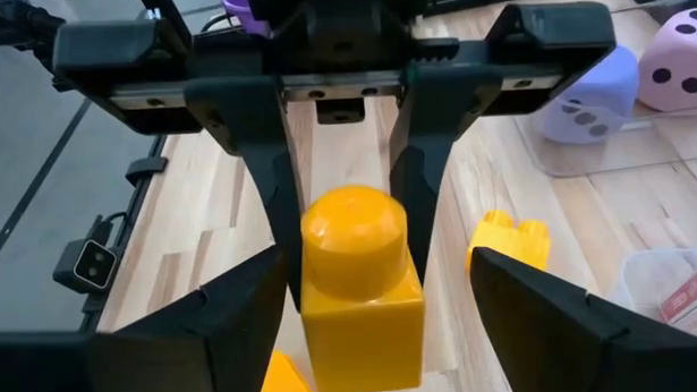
> Check which of the spot at pixel (83, 180) and the spot at pixel (457, 341) is farther from the camera. Answer in a sentence.
Depth comparison of the spot at pixel (83, 180) and the spot at pixel (457, 341): the farther is the spot at pixel (83, 180).
> If you stretched a string from the spot at pixel (196, 99) straight to the spot at pixel (528, 27), how long would it be? In meters, please. Answer in a sentence.
The actual distance between the spot at pixel (196, 99) and the spot at pixel (528, 27) is close to 0.108 metres.
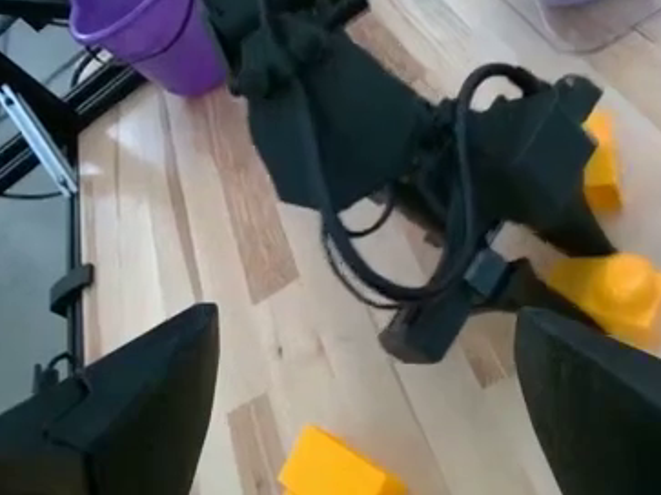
> Check which of the spot at pixel (117, 490) and the spot at pixel (645, 246) is farther from the camera. Answer in a sentence.
Depth comparison of the spot at pixel (117, 490) and the spot at pixel (645, 246): the farther is the spot at pixel (645, 246).
> If you stretched a string from the spot at pixel (645, 246) straight to the spot at pixel (117, 490), how long would it be? In meters, please. Answer in a sentence.
The actual distance between the spot at pixel (645, 246) and the spot at pixel (117, 490) is close to 0.353 metres.
